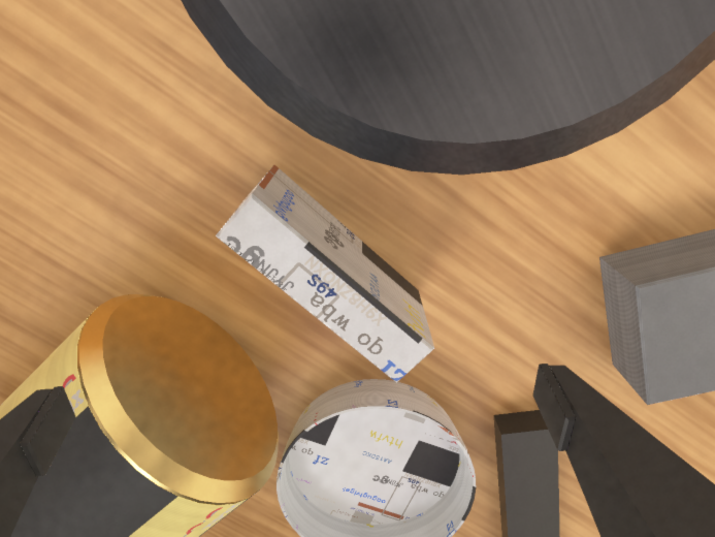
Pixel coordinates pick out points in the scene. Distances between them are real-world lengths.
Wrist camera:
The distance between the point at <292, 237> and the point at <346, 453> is 111mm.
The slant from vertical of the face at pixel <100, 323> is 9°.
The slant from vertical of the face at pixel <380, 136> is 45°.
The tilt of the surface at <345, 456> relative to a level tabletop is 0°.
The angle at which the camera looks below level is 69°.
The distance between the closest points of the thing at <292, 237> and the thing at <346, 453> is 24mm.
